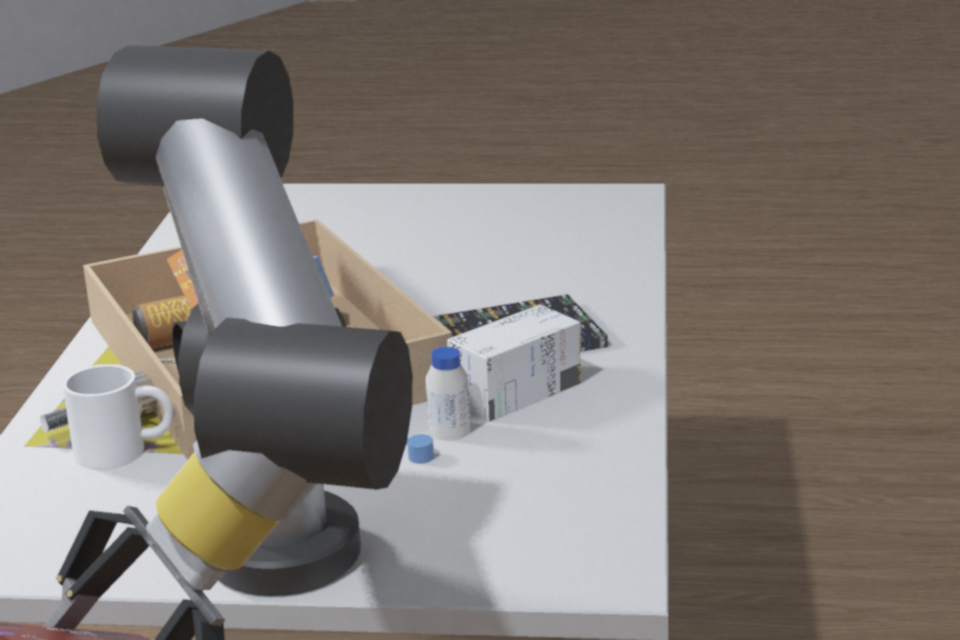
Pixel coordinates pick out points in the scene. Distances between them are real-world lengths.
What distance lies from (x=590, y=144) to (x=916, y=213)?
97.3 cm

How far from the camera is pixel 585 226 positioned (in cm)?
226.3

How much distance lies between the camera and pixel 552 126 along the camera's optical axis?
4776mm

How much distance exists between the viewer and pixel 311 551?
1.468m

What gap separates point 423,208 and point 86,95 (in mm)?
3159

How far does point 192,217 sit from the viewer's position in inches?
46.51

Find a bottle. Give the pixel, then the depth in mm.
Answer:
(447, 395), 1698 mm

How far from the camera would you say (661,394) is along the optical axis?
1.798 metres

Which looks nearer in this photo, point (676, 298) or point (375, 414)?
point (375, 414)

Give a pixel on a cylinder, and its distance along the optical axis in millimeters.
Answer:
(420, 449), 1670 millimeters

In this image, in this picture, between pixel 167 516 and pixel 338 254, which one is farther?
pixel 338 254

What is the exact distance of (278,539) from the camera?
1.475 metres

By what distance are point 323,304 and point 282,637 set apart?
1.486 meters

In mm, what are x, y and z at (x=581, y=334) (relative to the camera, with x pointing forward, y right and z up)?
(1910, 116, -17)

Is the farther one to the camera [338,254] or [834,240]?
[834,240]

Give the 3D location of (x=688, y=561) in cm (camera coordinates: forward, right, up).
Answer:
(267.2, 33.4, -38.7)

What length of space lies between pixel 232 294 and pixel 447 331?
0.670 m

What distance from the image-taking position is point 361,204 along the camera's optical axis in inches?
93.47

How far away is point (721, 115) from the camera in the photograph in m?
4.814
